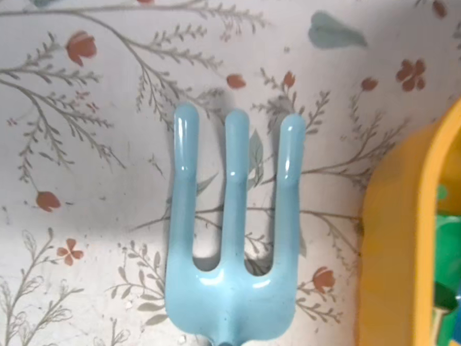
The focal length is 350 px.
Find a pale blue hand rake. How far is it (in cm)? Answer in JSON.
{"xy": [234, 263], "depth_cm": 16.8}
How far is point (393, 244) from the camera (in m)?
0.139
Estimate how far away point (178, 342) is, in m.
0.173
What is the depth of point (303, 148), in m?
0.167
